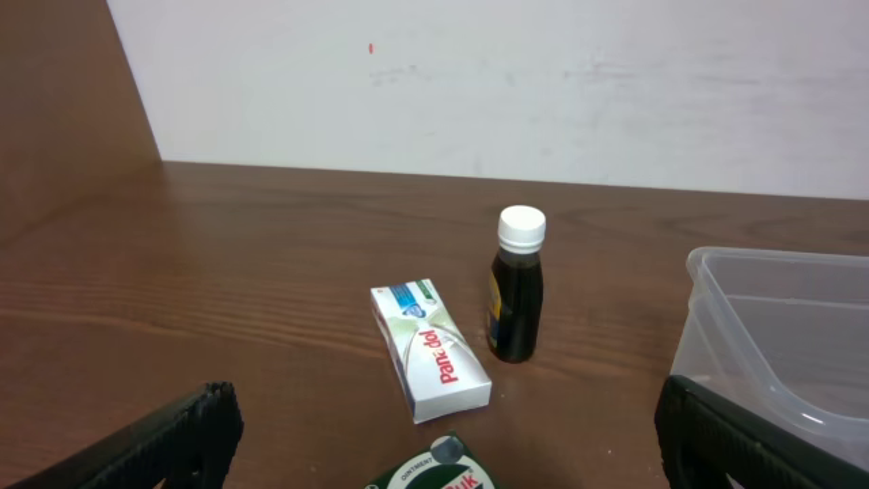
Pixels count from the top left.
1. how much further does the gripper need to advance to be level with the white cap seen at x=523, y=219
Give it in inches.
7.3 in
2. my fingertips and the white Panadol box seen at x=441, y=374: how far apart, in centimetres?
18.7 cm
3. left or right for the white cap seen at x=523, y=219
Right
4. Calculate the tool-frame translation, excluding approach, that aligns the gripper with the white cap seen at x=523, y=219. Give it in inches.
Right by 2.1 in and down by 1.4 in
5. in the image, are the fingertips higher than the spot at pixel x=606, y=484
Yes
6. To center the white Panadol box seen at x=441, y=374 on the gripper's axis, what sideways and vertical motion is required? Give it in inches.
Right by 0.1 in and down by 4.8 in
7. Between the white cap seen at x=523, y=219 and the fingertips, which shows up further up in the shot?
The white cap seen at x=523, y=219
